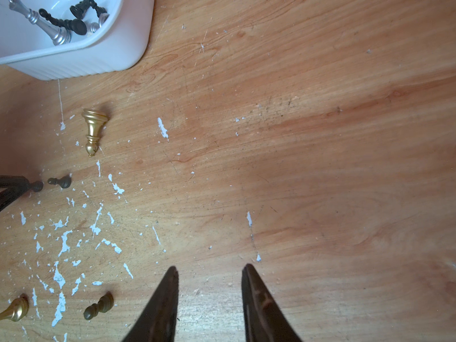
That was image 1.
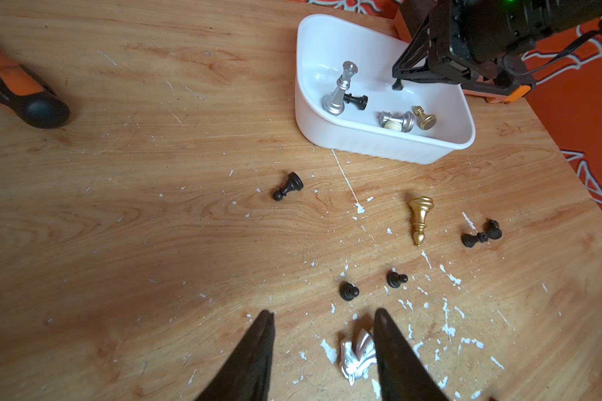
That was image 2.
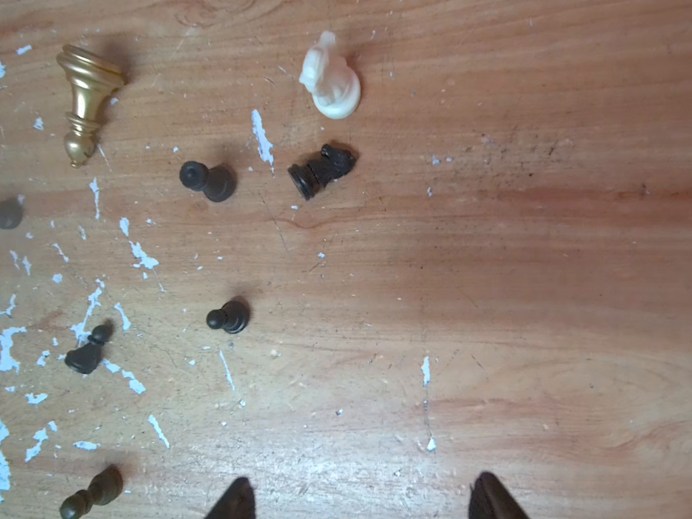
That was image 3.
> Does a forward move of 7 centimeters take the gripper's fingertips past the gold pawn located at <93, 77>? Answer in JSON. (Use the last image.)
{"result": false}
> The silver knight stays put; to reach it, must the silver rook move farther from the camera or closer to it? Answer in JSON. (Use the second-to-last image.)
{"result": "closer"}
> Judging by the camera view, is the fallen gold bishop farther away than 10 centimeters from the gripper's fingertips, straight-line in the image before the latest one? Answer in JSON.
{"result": true}
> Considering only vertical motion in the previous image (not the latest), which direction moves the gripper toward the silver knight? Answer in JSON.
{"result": "down"}
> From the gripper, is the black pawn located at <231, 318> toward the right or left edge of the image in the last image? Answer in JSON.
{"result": "left"}
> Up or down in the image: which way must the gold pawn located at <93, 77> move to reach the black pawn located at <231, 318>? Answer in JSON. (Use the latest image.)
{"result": "down"}
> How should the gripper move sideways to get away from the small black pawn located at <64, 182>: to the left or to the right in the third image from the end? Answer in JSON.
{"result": "right"}
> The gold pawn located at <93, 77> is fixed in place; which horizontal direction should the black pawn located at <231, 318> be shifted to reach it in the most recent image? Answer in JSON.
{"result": "left"}
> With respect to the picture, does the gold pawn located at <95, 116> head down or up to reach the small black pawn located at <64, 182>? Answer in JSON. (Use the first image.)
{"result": "down"}
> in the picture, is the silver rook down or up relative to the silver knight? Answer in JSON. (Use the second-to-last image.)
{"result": "up"}
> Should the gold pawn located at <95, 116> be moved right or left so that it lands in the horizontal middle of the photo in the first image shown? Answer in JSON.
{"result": "right"}
